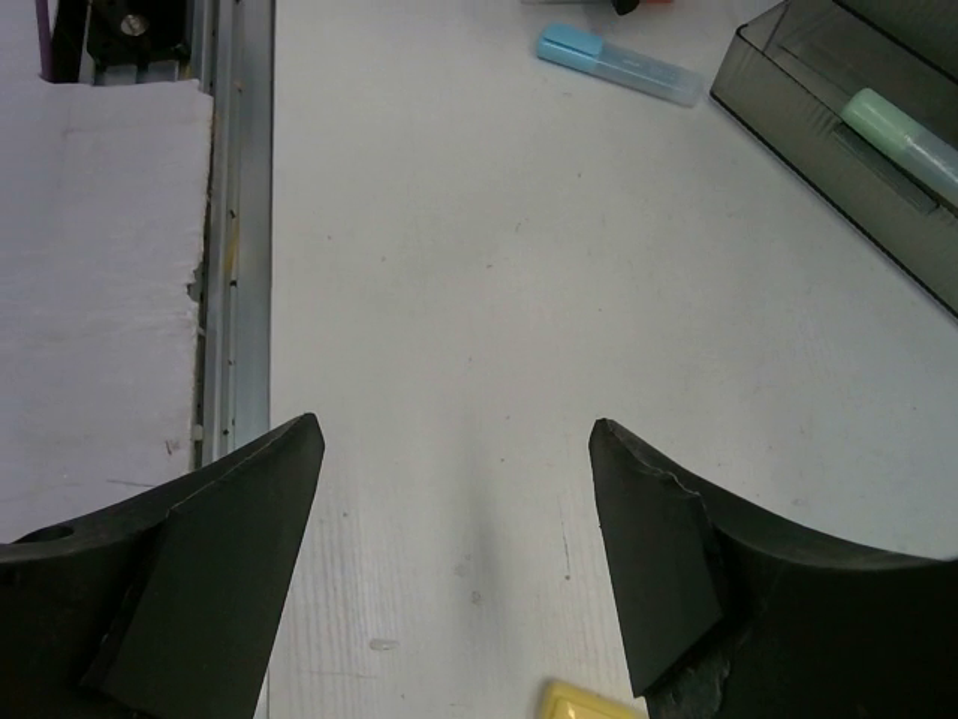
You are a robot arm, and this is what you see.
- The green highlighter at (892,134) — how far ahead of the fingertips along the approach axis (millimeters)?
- 268 millimeters.
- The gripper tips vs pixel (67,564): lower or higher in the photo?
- Higher.
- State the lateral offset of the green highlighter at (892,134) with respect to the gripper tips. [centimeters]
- Right: 26.7 centimeters.
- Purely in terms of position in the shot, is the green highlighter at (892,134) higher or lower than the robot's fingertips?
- Higher.
